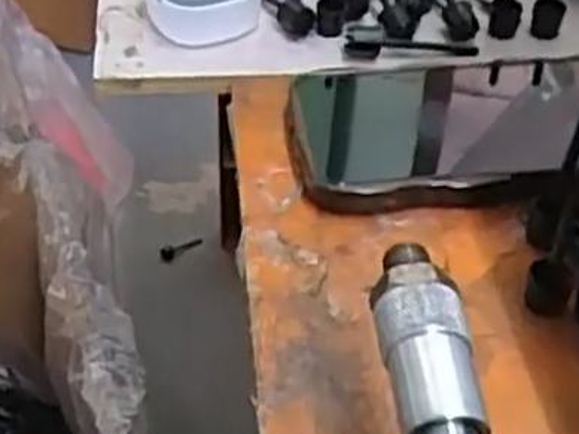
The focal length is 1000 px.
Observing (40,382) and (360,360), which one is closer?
(360,360)

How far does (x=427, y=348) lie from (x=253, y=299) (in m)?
0.118

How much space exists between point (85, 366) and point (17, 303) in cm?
23.7

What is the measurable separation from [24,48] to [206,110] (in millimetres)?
304

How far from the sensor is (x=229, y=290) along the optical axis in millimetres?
1227

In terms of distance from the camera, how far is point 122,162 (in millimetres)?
1008

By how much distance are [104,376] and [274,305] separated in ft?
1.024

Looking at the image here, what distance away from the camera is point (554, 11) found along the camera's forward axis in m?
0.487

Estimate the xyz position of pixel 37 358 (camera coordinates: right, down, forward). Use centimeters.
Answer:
(-23.1, 13.1, 91.0)

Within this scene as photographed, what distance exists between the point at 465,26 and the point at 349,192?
135 mm

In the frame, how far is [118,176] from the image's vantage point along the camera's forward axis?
99.4 centimetres

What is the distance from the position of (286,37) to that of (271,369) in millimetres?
198

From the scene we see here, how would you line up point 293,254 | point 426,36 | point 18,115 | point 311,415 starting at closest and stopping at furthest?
point 311,415
point 293,254
point 426,36
point 18,115

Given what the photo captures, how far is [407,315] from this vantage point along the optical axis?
0.267 metres

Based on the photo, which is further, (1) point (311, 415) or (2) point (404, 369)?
(1) point (311, 415)

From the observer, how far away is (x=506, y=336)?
1.160 ft

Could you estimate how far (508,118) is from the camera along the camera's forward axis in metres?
0.586

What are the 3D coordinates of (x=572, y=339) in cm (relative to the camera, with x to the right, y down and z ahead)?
(9.5, 4.1, 35.3)

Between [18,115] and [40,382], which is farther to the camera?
[40,382]

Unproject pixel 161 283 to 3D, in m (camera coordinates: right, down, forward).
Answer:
(-0.164, 0.085, 1.277)

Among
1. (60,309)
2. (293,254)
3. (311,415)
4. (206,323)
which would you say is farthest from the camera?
(206,323)

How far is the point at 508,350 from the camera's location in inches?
13.78

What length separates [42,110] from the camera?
104.3 centimetres
